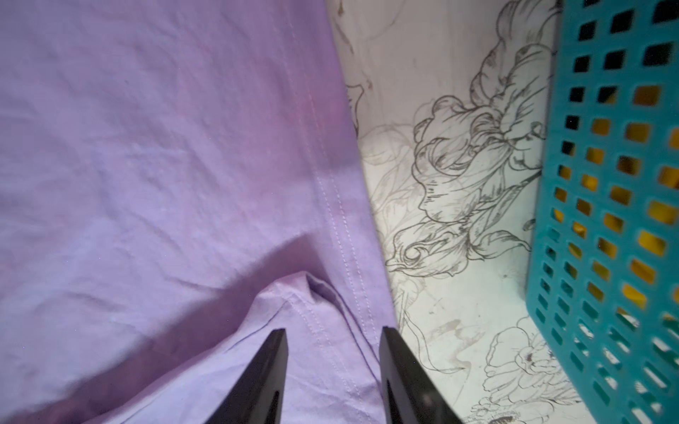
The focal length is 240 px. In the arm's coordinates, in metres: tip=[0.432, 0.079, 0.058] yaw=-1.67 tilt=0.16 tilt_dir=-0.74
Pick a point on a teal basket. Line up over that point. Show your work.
Teal basket: pixel (602, 296)
Where the gripper would land: (328, 272)
Error right in the image ≈ 0.115 m
Error up in the image ≈ 0.012 m (measured in the arm's xy plane; from this camera angle, the point appears below the landing spot)
Image right, in the arm's axes = (cos(yaw), sin(yaw)) = (cos(-1.67), sin(-1.67)) = (-0.099, -0.995)
Image up, in the arm's axes = (-sin(yaw), cos(yaw)) = (0.995, -0.099)
Move = error right · image right + error up · image up = 0.115 · (-0.099, -0.995) + 0.012 · (0.995, -0.099) = (0.001, -0.116) m
Target = tip + move = (0.432, 0.079) + (0.001, -0.116) = (0.433, -0.037) m
Length of the move = √(0.001² + (-0.116)²) = 0.116 m
Lined up before the move (within 0.02 m)? 0.116 ≥ 0.02, so no
